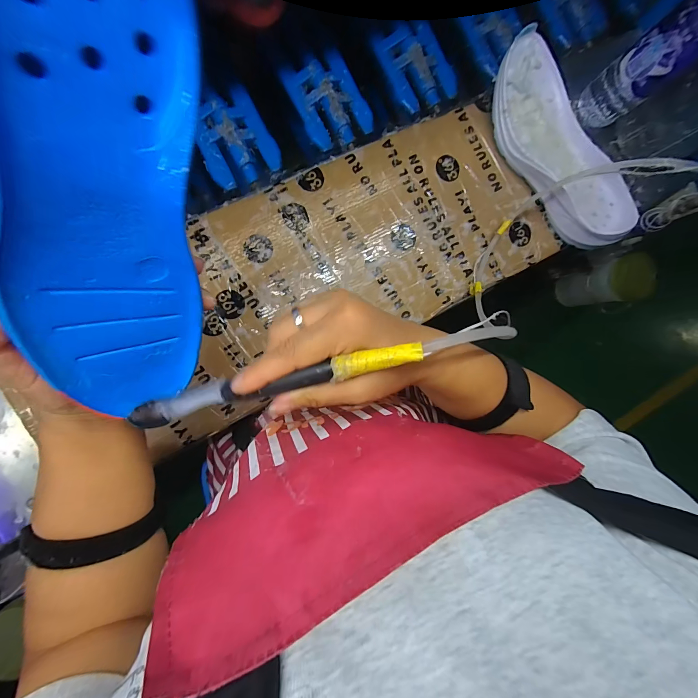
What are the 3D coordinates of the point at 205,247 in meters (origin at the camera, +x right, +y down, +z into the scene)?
(-0.169, -0.119, 0.369)

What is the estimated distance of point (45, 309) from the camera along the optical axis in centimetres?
16.4

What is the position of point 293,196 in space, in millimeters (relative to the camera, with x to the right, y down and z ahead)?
(-68, -187, 384)

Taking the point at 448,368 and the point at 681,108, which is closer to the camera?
the point at 448,368

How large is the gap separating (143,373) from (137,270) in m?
0.07

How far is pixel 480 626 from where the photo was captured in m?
0.13

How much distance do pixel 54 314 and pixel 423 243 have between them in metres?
0.37

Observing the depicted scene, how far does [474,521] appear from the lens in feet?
0.50

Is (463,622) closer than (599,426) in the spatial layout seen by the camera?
Yes

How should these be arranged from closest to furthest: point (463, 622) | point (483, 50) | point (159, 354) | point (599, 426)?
point (463, 622) → point (159, 354) → point (599, 426) → point (483, 50)

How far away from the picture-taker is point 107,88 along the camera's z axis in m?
0.14

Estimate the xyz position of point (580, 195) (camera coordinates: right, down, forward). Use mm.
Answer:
(314, -208, 424)

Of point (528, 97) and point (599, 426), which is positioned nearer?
point (599, 426)

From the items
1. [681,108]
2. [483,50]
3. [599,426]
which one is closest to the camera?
[599,426]

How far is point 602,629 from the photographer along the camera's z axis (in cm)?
12.2

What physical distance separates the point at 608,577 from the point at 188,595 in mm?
190

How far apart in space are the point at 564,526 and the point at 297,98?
53.8 cm

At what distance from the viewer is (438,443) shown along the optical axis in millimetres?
185

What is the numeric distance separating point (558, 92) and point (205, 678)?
641mm

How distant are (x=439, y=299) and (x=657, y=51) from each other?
0.35 meters

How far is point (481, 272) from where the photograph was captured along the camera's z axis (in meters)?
0.42

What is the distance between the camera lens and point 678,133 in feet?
1.33

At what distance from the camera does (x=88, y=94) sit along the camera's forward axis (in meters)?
0.13
